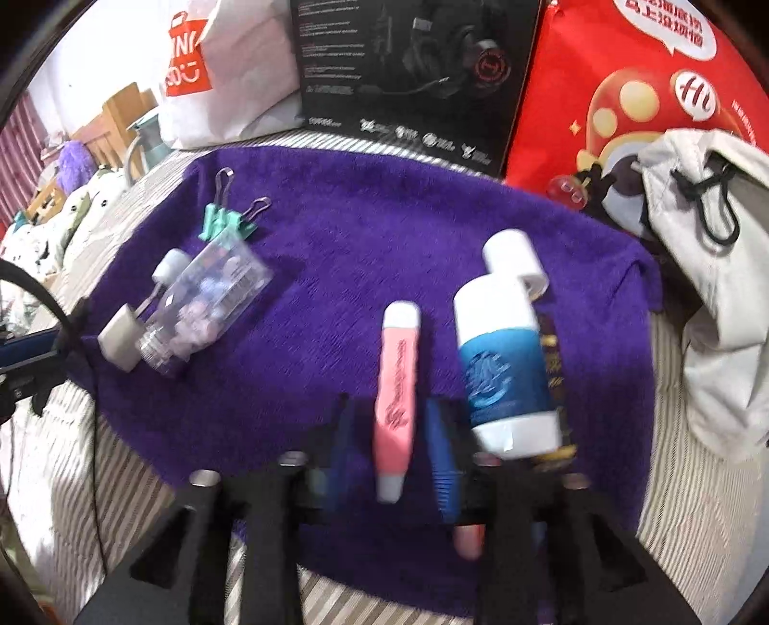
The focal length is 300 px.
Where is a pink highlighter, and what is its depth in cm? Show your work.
Location: (396, 402)
Endpoints: (376, 400), (415, 403)
Size in pixels = sqrt((415 - 376)^2 + (403 - 400)^2) = 39 px
Physical size: about 1.6 cm
Distance = focal length * physical size / size in pixels = 300 * 1.6 / 39 = 12.3 cm
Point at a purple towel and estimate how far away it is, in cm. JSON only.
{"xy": [356, 233], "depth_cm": 17.7}
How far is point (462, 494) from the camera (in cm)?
6.8
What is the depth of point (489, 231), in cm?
16.9
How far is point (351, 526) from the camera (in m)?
0.103
